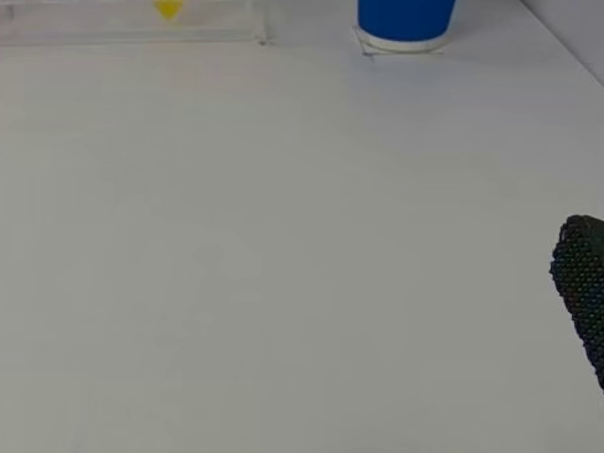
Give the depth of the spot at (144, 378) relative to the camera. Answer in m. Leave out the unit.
0.287
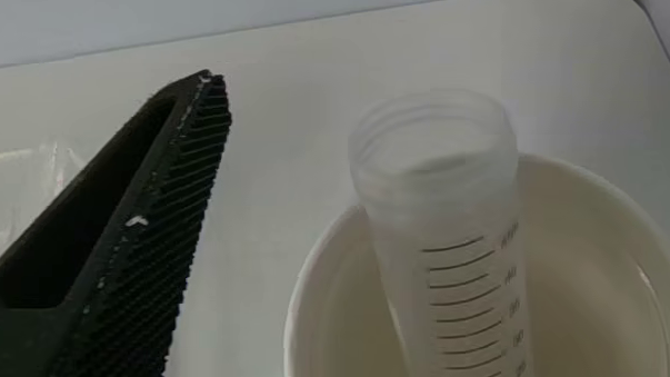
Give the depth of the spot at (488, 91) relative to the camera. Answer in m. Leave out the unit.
0.275
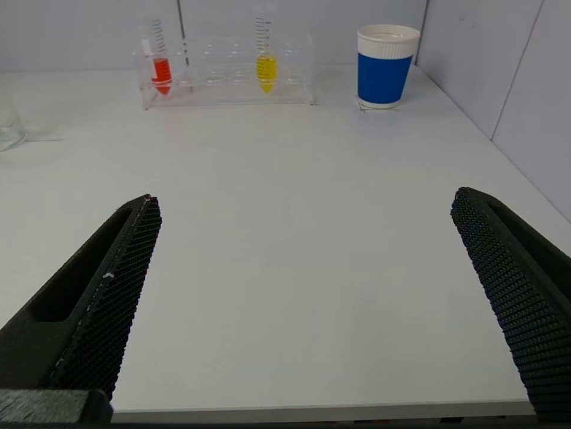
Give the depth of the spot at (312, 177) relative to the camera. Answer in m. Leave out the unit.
0.393
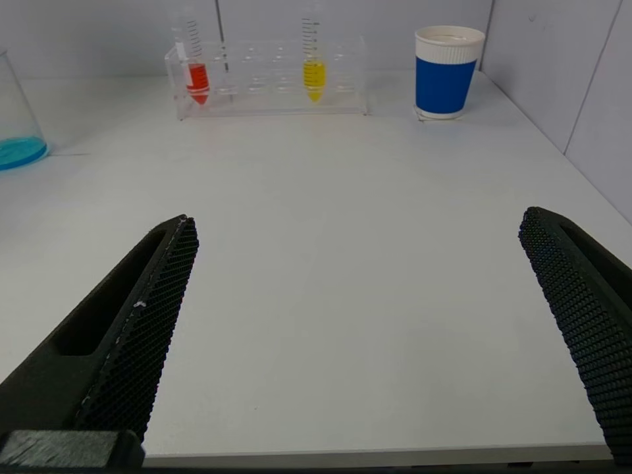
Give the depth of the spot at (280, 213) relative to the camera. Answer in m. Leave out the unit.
0.372
